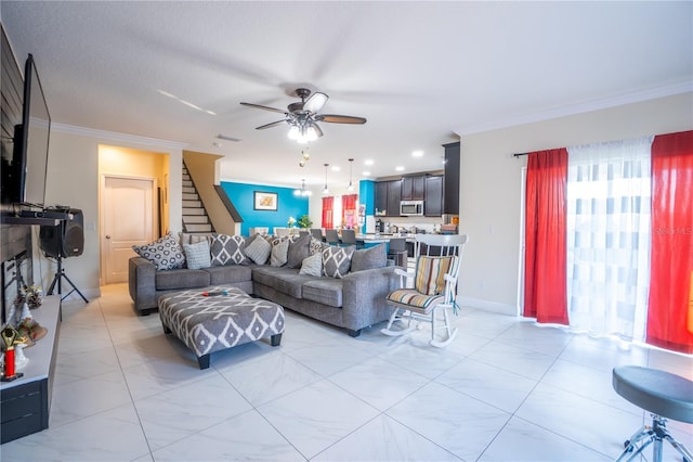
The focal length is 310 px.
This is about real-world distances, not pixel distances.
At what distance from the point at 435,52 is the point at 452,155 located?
2470 mm

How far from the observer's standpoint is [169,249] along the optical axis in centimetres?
412

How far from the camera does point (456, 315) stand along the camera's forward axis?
376 centimetres

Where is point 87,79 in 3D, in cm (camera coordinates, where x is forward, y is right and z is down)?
(296, -251, -146)

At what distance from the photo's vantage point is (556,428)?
176cm

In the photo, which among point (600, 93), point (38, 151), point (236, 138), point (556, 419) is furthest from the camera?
point (236, 138)

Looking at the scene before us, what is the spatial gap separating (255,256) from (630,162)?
4756 millimetres

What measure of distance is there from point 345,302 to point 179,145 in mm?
4355

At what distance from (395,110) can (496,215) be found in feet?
6.26

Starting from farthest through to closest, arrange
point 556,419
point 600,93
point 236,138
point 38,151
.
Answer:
point 236,138, point 600,93, point 38,151, point 556,419

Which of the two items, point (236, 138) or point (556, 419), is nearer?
point (556, 419)

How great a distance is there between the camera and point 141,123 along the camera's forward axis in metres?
4.25

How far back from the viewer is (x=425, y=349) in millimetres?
2826

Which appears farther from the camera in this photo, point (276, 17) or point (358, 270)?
point (358, 270)

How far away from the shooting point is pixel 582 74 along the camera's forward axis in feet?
8.97

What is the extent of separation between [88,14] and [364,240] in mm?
4324

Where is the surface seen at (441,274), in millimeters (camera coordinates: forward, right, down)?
(3191, 988, 457)

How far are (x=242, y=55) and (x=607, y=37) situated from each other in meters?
2.75

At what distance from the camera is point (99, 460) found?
4.82ft

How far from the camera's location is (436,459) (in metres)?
1.52

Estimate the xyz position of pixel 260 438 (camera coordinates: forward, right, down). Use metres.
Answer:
(1.64, -0.46, 1.11)

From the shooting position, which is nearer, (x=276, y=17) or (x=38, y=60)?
(x=276, y=17)

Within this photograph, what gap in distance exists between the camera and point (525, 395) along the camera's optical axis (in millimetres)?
2098
